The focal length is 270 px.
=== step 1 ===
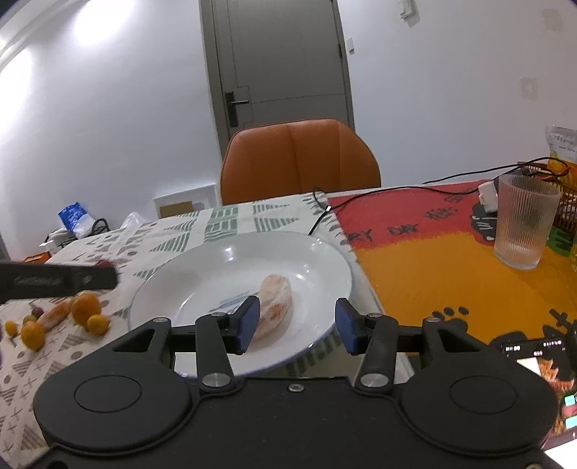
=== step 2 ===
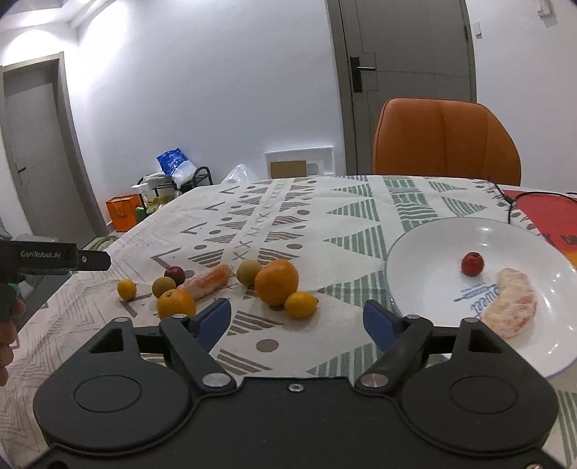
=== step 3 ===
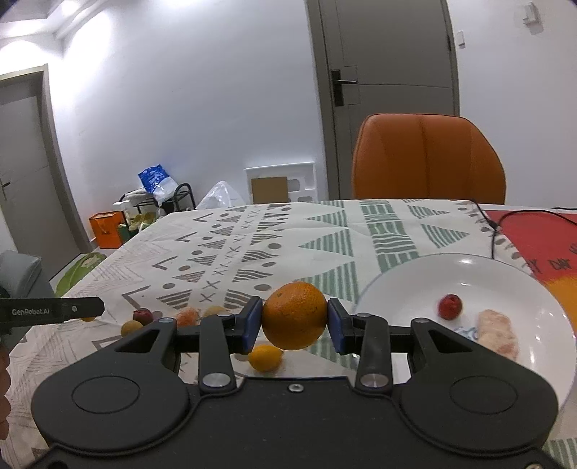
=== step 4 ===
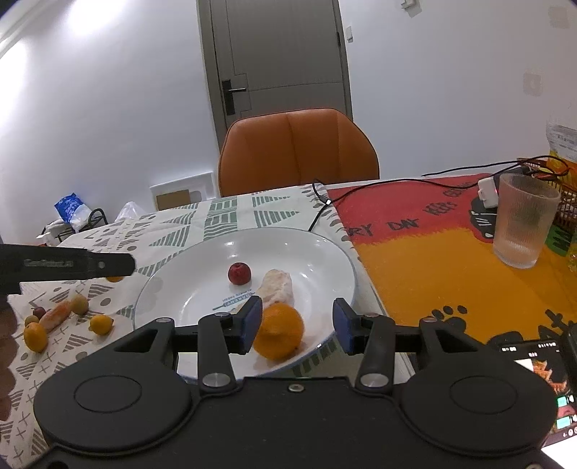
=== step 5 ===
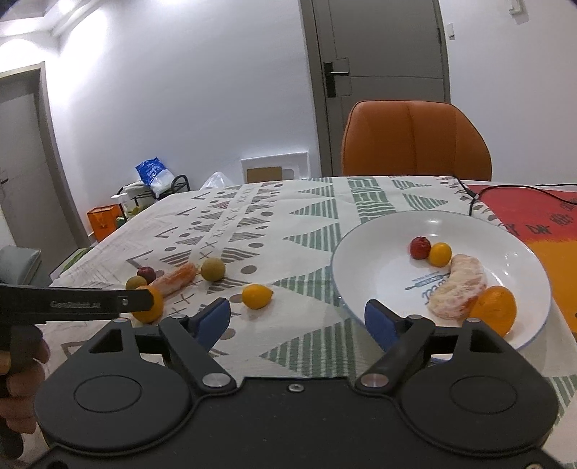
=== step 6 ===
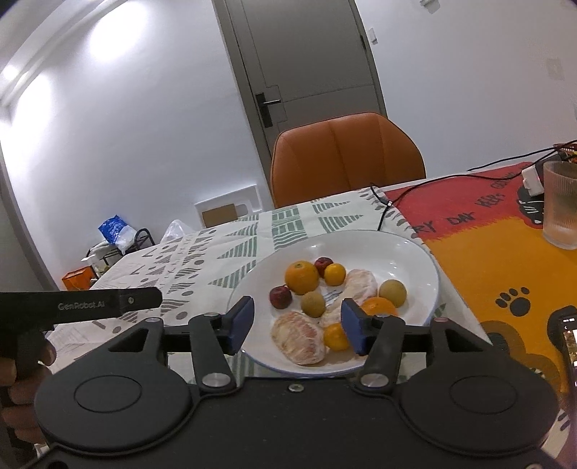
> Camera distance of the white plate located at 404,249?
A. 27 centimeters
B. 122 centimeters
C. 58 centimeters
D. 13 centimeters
A
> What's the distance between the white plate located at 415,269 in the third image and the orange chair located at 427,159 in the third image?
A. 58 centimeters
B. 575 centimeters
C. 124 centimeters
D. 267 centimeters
A
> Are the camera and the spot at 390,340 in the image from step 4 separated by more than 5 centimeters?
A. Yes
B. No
A
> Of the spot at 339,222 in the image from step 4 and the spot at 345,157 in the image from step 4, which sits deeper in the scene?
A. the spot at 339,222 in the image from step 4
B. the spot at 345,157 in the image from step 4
B
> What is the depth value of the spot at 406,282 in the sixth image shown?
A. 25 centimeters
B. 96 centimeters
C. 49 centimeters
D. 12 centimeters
A
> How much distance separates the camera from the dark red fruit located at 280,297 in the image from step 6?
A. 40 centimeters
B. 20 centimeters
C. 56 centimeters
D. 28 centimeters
D
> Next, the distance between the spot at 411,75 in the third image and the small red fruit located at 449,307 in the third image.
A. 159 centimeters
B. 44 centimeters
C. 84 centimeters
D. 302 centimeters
A
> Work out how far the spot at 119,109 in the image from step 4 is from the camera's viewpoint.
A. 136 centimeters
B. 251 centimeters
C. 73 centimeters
A
